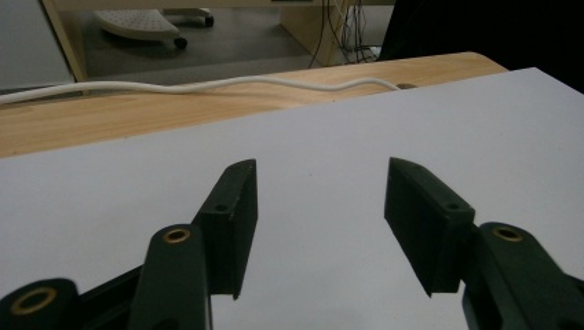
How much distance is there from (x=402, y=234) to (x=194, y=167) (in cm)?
17.3

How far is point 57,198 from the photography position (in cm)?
19.1

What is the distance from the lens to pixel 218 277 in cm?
7.6

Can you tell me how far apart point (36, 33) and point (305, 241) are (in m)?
1.20

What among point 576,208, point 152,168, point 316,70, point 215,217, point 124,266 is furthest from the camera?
point 316,70

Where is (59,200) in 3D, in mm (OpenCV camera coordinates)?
(-149, 23, 190)

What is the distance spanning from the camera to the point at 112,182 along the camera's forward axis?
0.21 m

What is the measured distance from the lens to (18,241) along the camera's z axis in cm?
16.9

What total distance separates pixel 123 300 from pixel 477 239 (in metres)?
0.08

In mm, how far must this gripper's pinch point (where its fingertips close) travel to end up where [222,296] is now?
99

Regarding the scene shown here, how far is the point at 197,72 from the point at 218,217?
1.41 meters

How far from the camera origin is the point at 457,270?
2.91 inches

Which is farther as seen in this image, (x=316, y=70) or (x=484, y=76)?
(x=484, y=76)

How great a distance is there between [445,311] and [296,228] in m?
0.10

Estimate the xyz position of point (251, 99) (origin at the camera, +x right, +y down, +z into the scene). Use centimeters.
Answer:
(-4.3, -7.1, 32.5)

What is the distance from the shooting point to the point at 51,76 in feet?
3.39

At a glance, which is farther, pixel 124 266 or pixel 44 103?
pixel 44 103

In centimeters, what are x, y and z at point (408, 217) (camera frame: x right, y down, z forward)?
(3.5, 1.6, 8.8)

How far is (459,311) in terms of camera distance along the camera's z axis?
0.18m

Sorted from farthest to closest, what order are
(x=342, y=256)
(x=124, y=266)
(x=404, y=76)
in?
(x=404, y=76)
(x=342, y=256)
(x=124, y=266)

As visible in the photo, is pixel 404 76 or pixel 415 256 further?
pixel 404 76

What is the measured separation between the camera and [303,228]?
0.20 meters

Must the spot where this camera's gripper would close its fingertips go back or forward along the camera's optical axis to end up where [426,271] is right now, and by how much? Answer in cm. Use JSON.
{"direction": "back", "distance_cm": 3.3}

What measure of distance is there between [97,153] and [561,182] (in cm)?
41.5

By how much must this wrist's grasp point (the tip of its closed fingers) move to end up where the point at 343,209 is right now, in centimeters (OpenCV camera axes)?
(2.9, 2.7, 10.9)

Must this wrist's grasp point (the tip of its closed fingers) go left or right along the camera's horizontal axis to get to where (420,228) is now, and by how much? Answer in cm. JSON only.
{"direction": "right", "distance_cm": 2.5}

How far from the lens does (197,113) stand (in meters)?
0.30
